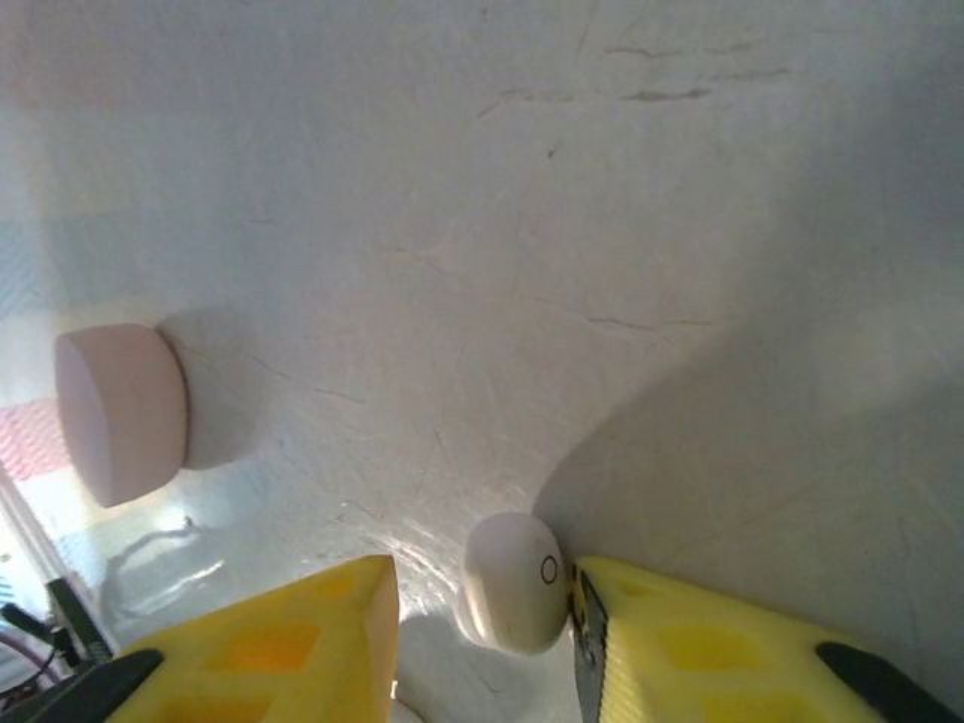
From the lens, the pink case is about 6.4 inches away.
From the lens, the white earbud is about 3.4 inches away.
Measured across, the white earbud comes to 0.6 inches.
